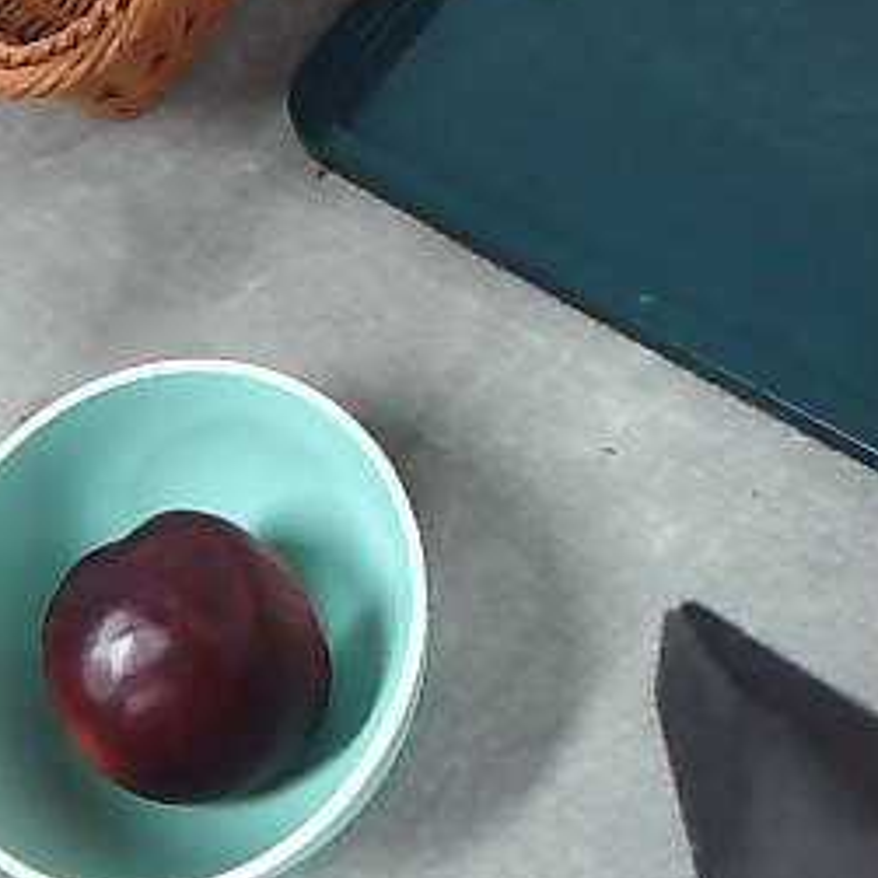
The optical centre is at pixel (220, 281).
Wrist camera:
What is the camera-relative position of the glossy maroon plum, in cm, with the axes x forward, y left, z up?
(31.2, 0.7, -7.4)
